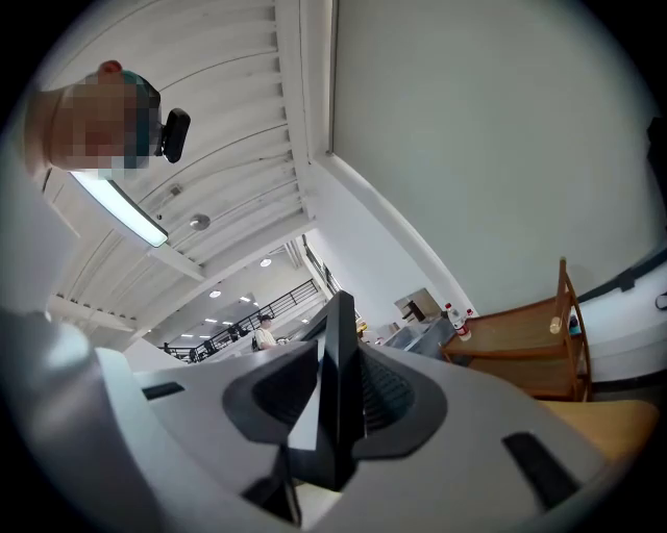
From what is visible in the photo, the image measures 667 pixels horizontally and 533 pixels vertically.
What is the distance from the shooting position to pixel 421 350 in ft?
2.581

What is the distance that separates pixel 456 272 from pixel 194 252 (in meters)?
2.938

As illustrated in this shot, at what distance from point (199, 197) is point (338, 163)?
1520 mm

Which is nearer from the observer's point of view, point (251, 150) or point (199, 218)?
point (199, 218)

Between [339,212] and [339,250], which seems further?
[339,250]

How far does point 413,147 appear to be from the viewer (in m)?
0.763

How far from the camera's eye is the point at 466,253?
0.808 m

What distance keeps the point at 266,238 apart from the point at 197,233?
3.176 feet

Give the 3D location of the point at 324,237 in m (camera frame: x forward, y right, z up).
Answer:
(2.608, -0.204, 0.475)

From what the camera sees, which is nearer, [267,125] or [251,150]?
[267,125]

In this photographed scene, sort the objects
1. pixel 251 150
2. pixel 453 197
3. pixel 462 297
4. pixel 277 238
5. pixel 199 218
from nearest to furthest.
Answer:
pixel 453 197 < pixel 462 297 < pixel 199 218 < pixel 251 150 < pixel 277 238

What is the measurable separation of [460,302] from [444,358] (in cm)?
39.1

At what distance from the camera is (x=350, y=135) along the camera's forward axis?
3.710 ft

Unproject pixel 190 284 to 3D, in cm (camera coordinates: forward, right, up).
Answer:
(191.9, -227.6, -28.9)

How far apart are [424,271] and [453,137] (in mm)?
806

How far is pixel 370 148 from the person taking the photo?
104.6 centimetres

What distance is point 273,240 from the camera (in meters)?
2.276

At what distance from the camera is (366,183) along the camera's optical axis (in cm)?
130.2

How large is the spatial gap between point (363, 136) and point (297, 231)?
5.499 feet

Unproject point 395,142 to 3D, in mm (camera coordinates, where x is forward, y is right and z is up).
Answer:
(839, 383, 812)

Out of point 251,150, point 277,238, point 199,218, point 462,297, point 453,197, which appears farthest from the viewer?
point 277,238

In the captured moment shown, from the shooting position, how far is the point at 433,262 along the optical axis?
101.3cm

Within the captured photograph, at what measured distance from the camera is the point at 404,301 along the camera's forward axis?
138.9cm
